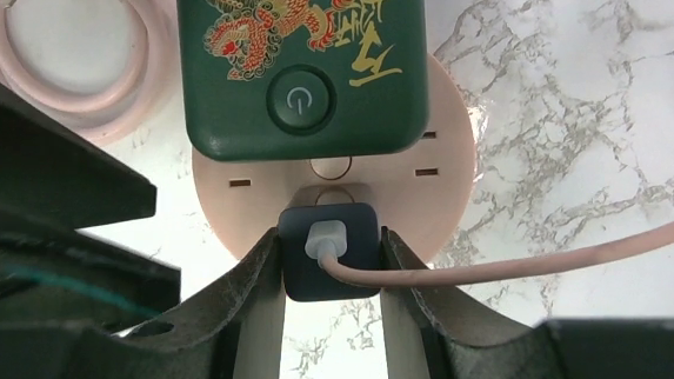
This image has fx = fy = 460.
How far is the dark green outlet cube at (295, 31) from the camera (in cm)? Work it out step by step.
Physical size ≈ 5.5 cm
Opposite edges: (180, 40), (424, 23)
Size in pixels = √((424 - 180)² + (40 - 23)²) = 245 px
Depth = focal length × physical size / size in pixels = 460 × 5.5 / 245 = 10.3 cm
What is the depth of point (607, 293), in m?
0.193
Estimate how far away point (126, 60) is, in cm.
20.3
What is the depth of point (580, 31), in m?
0.172
